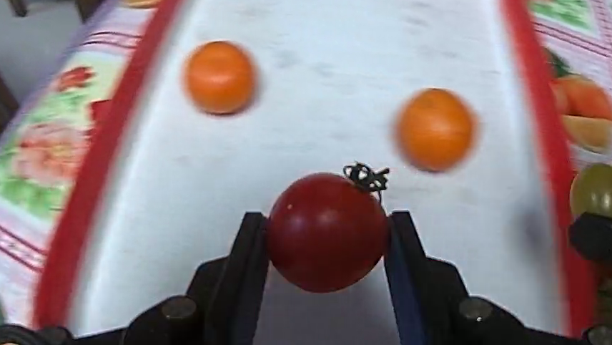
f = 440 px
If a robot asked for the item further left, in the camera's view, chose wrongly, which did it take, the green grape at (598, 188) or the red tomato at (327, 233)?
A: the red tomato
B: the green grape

B: the green grape

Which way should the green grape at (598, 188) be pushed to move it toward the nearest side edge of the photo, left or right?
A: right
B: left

A: right

